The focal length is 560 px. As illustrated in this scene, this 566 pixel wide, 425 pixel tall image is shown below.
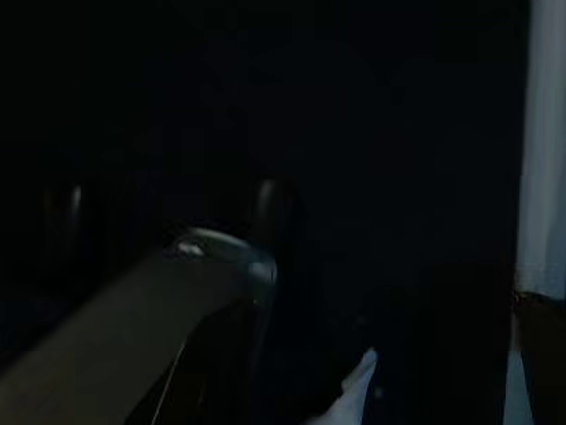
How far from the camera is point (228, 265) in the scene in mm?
289

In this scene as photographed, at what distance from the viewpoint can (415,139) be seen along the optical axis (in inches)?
24.47

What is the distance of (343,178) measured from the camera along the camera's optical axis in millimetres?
668

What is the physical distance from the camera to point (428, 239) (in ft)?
2.137

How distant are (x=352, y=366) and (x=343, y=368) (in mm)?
12

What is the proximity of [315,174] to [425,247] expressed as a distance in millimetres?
159

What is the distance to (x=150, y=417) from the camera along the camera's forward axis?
75 millimetres

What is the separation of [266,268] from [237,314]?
206mm

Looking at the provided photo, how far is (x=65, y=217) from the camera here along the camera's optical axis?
0.681 m

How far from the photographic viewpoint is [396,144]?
661 millimetres

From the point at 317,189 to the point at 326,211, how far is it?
1.13 inches

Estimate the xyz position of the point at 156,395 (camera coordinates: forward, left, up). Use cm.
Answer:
(7.9, 1.8, -2.6)

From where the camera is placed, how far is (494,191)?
2.045 feet

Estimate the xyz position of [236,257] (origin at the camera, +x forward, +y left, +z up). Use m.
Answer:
(0.298, 0.024, -0.024)

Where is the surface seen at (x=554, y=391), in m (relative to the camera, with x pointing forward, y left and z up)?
(0.080, -0.041, -0.027)

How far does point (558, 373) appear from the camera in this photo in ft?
0.264
